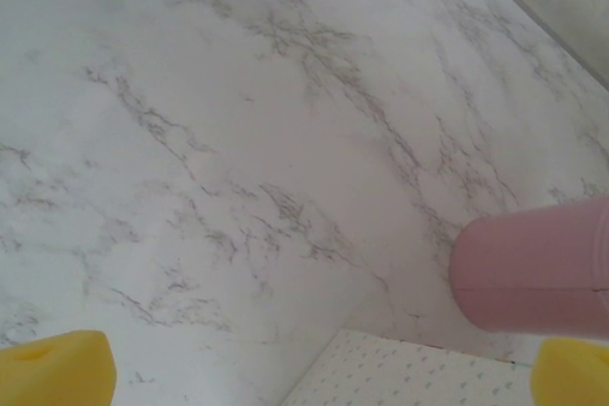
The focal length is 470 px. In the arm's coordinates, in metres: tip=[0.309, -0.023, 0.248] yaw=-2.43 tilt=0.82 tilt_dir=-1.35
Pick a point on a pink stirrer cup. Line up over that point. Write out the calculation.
Pink stirrer cup: at (543, 275)
Going straight down, the gripper lands at: (161, 320)
Gap right in the picture ≈ 0.239 m
Gap up in the picture ≈ 0.033 m
Picture right, in the arm's axes = (cos(yaw), sin(yaw)) = (cos(-2.43), sin(-2.43)) = (-0.757, -0.653)
Picture up, in the arm's axes = (-sin(yaw), cos(yaw)) = (0.653, -0.757)
Move = gap right × picture right + gap up × picture up = 0.239 × (-0.757, -0.653) + 0.033 × (0.653, -0.757) = (-0.159, -0.181) m
Goal = tip + move = (0.309, -0.023) + (-0.159, -0.181) = (0.150, -0.204) m
Length of the move = √((-0.159)² + (-0.181)²) = 0.241 m
Lined up already (within 0.02 m)? 0.241 ≥ 0.02, so no
